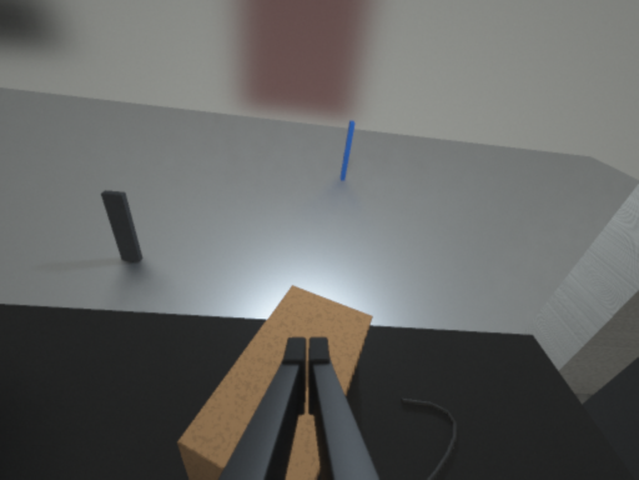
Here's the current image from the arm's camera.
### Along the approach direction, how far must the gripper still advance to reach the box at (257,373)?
4.9 in or so.

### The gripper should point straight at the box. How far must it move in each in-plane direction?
Jog 1.7 in to the left and 2.7 in down.

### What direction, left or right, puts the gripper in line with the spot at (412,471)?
Hmm, right.

